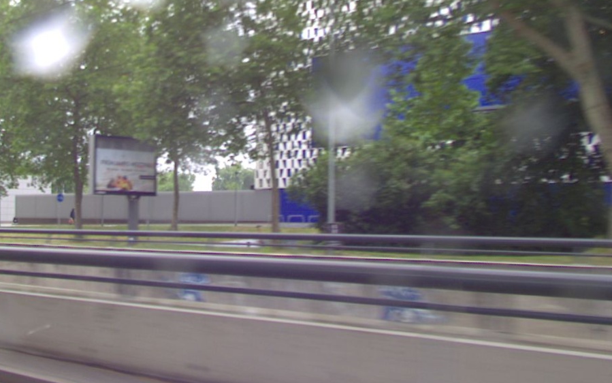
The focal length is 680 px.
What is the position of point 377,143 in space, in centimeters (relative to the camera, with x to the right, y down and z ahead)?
(345, -232, 3554)

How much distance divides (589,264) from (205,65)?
18.1 m

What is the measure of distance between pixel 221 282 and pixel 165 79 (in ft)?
55.7

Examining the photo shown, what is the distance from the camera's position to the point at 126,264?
15.7m

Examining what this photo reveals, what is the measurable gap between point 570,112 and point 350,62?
967 centimetres

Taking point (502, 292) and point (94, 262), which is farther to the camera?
point (94, 262)

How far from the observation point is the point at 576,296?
11392mm

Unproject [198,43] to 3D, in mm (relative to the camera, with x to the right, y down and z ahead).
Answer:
(-4031, -5369, 25277)

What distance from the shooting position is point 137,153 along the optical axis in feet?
108

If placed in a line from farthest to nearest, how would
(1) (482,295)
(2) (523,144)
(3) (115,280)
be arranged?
(2) (523,144) > (3) (115,280) > (1) (482,295)

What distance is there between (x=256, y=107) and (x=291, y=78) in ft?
8.36

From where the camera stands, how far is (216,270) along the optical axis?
47.6ft

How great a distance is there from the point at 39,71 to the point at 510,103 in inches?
886

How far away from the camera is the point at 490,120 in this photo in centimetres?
3680

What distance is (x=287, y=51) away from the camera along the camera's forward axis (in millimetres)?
29737

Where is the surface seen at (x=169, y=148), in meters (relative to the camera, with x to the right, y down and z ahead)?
(-9.12, -2.80, 44.85)

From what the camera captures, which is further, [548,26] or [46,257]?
[548,26]

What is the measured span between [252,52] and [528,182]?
57.6 ft

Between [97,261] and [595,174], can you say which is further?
[595,174]

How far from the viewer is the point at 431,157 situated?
37.1m

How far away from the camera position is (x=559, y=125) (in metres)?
31.8

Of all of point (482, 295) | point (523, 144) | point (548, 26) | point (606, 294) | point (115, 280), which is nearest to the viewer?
point (606, 294)

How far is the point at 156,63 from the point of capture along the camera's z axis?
2653 centimetres
